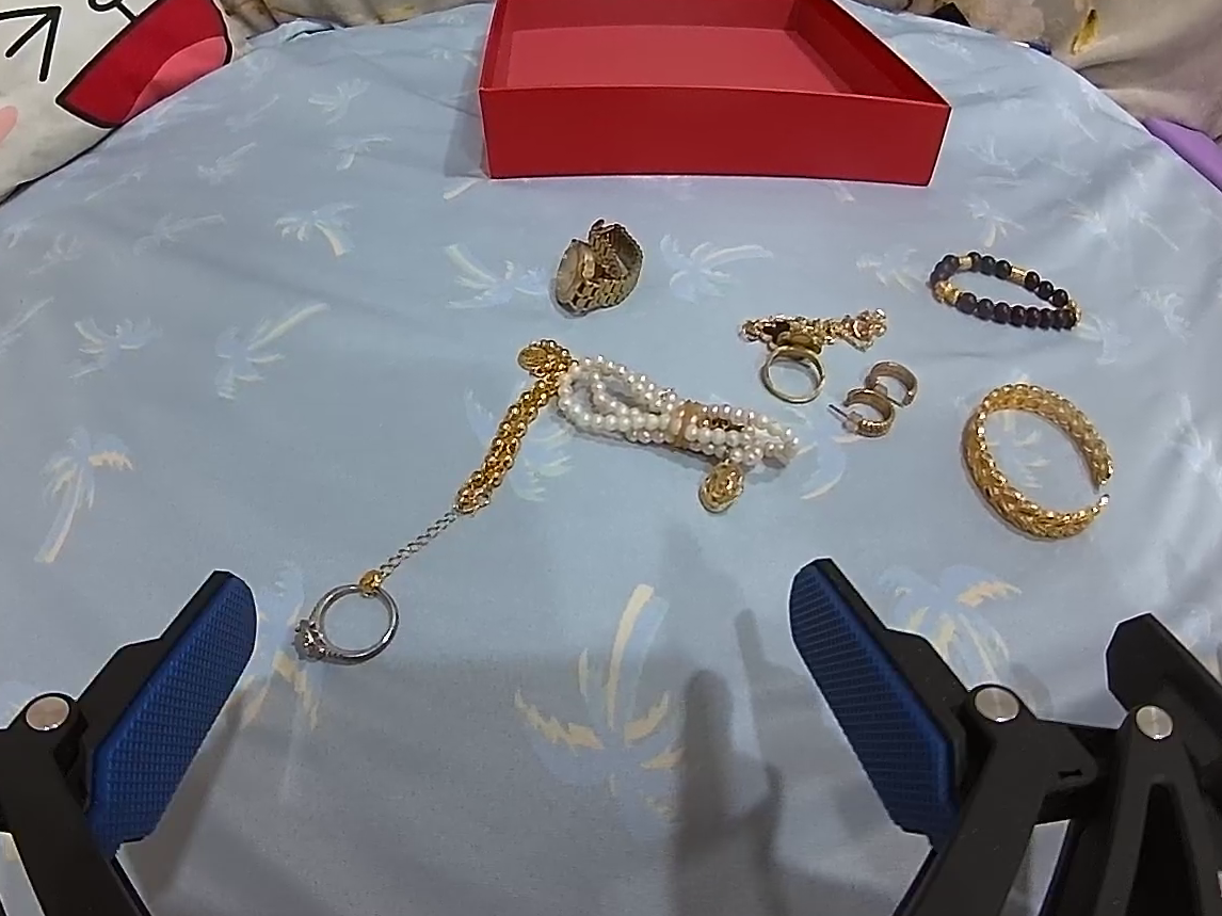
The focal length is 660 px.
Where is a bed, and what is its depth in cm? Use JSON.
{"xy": [112, 348], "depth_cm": 23.3}
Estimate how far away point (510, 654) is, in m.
0.14
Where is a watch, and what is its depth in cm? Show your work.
Pixel: (597, 278)
Edges: (571, 240), (620, 304)
Apparent size = √((620 − 571)² + (304 − 240)²) = 81 px
True size ≈ 2.8 cm
Depth = focal length × true size ÷ apparent size = 660 × 2.8 ÷ 81 = 22.8 cm
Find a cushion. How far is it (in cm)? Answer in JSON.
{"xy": [27, 38], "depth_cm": 35.8}
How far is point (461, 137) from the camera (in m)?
0.35
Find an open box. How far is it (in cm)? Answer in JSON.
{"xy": [714, 140], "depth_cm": 28.9}
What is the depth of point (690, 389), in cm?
19.6
